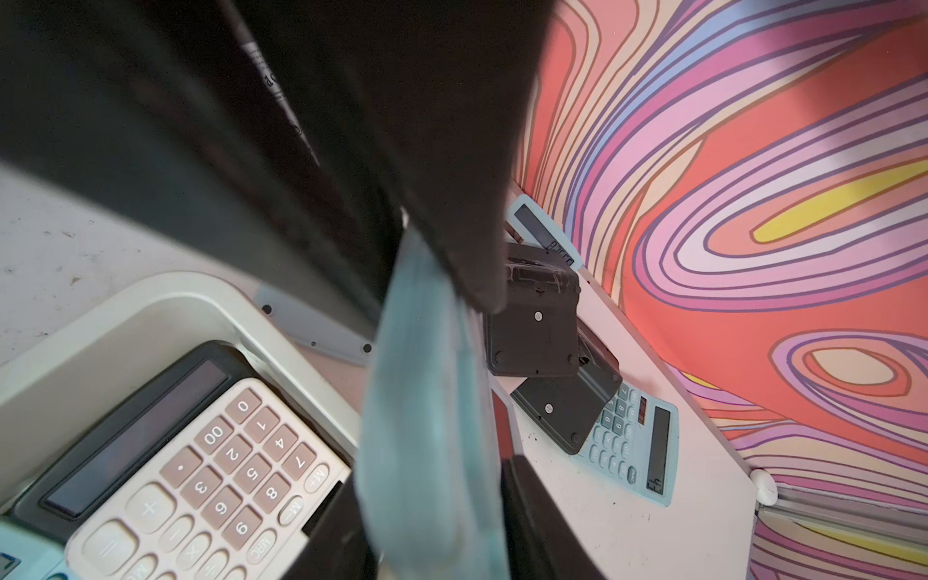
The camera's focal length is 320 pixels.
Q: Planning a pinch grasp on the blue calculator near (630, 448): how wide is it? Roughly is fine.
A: About 11 cm.
